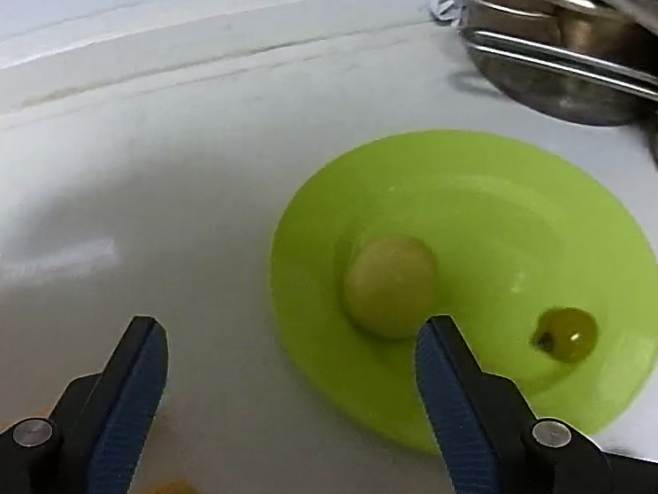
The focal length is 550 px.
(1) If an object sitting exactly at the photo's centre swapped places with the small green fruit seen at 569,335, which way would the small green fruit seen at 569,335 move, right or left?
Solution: left
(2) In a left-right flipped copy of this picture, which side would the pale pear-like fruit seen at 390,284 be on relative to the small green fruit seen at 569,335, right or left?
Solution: right
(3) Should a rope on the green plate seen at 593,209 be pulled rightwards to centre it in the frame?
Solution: no
